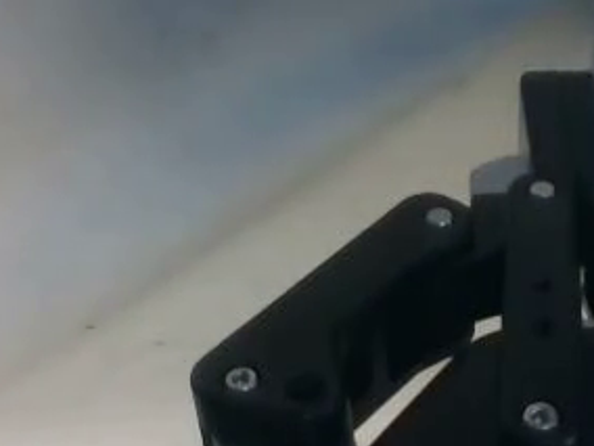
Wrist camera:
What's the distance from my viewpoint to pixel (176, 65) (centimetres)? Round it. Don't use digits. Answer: forty-seven centimetres
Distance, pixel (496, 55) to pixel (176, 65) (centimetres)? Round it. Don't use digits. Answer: fourteen centimetres
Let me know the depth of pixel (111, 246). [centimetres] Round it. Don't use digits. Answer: fifty centimetres
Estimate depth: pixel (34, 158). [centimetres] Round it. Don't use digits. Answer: forty-seven centimetres
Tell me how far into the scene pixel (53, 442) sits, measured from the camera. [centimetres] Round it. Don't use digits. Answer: fifty-five centimetres
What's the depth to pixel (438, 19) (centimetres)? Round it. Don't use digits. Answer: fifty-one centimetres
